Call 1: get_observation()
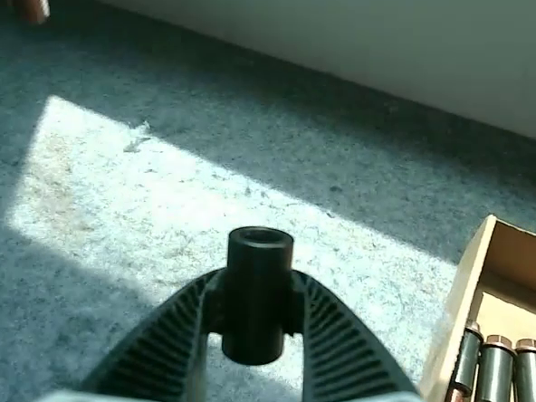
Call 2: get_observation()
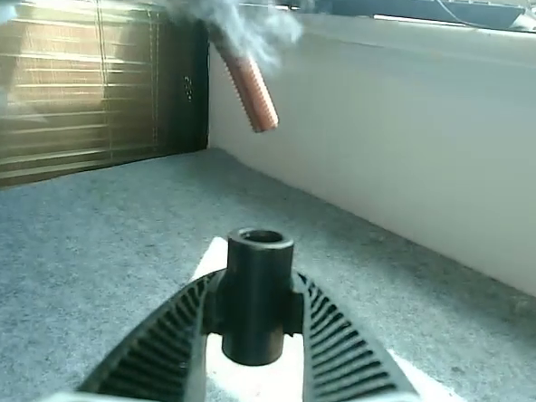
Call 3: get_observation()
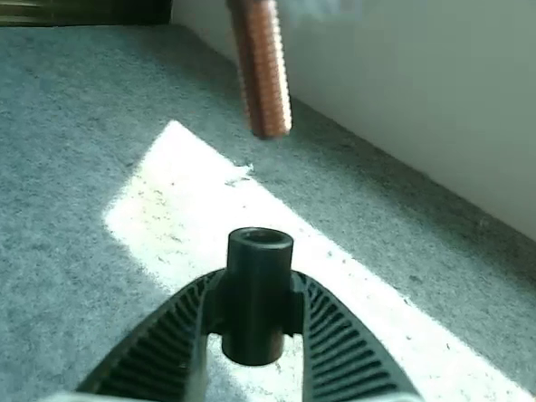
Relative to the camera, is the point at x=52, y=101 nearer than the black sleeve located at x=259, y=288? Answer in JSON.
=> {"value": false}
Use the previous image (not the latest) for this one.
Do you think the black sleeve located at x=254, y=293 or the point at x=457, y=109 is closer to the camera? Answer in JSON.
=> {"value": "black sleeve located at x=254, y=293"}
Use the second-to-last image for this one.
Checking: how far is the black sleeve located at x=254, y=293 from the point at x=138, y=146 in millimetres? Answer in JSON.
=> {"value_mm": 706}
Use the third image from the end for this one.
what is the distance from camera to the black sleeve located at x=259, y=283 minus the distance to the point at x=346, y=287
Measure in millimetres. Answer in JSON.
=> {"value_mm": -180}
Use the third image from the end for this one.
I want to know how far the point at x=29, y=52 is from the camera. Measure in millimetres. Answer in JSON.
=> {"value_mm": 491}
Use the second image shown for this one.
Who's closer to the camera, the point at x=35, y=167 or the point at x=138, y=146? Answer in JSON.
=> {"value": "point at x=35, y=167"}
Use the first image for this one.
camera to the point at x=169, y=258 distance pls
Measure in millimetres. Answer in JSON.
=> {"value_mm": 297}
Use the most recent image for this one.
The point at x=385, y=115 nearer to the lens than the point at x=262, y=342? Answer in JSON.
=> {"value": false}
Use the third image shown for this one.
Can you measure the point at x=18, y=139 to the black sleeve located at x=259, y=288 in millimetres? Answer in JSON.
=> {"value_mm": 359}
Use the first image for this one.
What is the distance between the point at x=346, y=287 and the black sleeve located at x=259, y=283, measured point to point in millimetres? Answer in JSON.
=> {"value_mm": 193}
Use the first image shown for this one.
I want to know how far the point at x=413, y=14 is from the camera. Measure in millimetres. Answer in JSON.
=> {"value_mm": 403}
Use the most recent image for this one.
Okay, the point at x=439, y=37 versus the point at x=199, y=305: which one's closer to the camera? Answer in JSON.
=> {"value": "point at x=199, y=305"}
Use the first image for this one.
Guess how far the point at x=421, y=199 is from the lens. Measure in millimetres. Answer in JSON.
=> {"value_mm": 353}
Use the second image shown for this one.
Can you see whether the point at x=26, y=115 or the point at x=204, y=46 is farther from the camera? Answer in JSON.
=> {"value": "point at x=204, y=46"}
